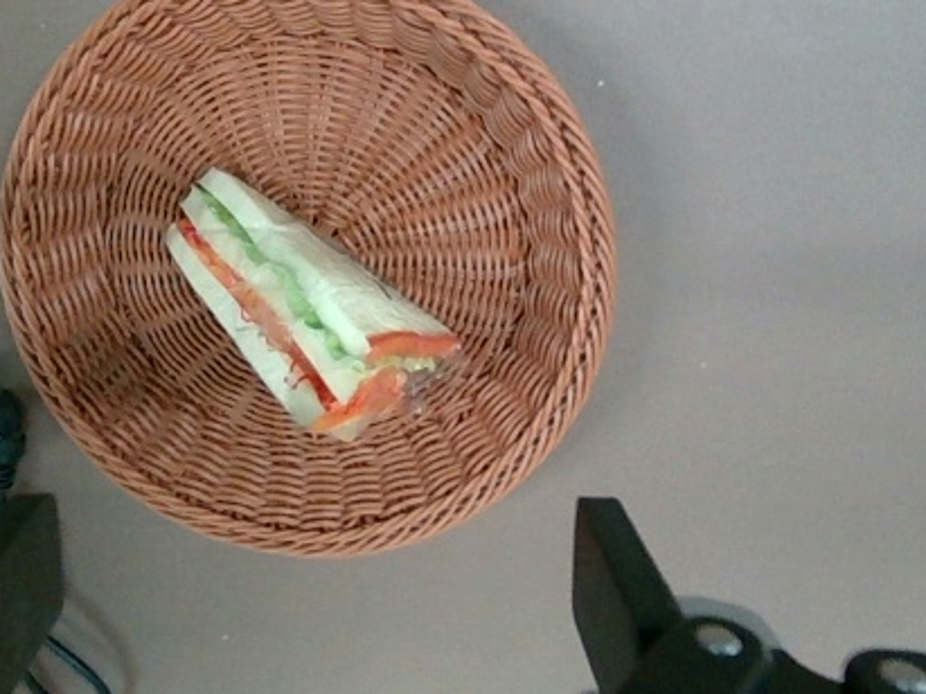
How far does the hand need to go straight ahead to be even with the sandwich? Answer in cm. Round it. Spell it out.
eighteen centimetres
According to the camera on the gripper, do we move up or down to point at the orange-brown wicker basket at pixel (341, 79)?
up
find the forward offset of the orange-brown wicker basket from the fingertips along the tool axis
Answer in cm. Round it. Spell it out.
twenty-eight centimetres
